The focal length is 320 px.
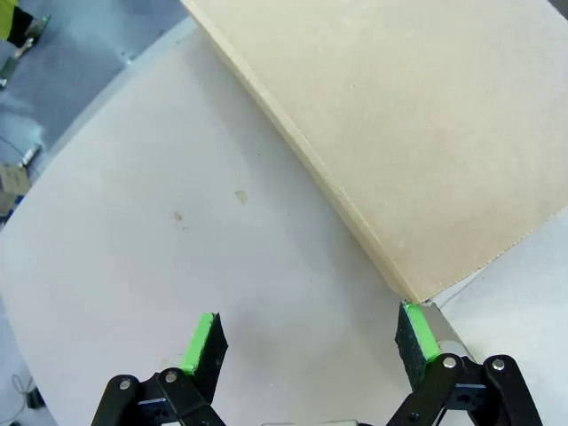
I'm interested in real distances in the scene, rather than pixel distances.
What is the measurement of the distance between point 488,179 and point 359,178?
0.196 feet

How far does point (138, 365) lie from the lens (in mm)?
258

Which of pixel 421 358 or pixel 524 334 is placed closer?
pixel 421 358

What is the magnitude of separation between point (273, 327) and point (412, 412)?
17.8cm

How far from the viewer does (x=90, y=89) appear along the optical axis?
144.0cm

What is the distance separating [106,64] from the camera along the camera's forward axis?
4.714ft

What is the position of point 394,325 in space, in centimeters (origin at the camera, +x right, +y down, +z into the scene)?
(8.3, 8.0, 22.3)

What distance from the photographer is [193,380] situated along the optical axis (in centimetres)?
9.7

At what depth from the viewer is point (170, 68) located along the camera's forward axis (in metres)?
0.293

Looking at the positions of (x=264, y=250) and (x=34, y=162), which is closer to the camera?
(x=264, y=250)

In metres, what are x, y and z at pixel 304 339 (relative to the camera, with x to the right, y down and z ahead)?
(0.016, 0.093, 0.234)

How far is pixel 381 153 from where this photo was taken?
13.4cm

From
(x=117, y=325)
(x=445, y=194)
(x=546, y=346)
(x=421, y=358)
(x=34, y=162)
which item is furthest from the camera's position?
(x=34, y=162)

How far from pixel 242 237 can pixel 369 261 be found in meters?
0.100

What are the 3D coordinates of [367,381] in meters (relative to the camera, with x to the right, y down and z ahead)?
(0.064, 0.126, 0.221)

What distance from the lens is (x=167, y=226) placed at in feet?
0.879

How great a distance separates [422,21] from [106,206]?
304 mm

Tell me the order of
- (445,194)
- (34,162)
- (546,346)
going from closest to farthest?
(445,194) → (546,346) → (34,162)

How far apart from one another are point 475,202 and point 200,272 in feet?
0.686

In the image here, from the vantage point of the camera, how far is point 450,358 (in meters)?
0.090

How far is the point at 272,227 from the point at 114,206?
0.523 ft

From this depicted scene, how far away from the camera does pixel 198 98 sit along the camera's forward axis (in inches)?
11.03

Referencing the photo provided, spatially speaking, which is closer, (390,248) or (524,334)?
(390,248)
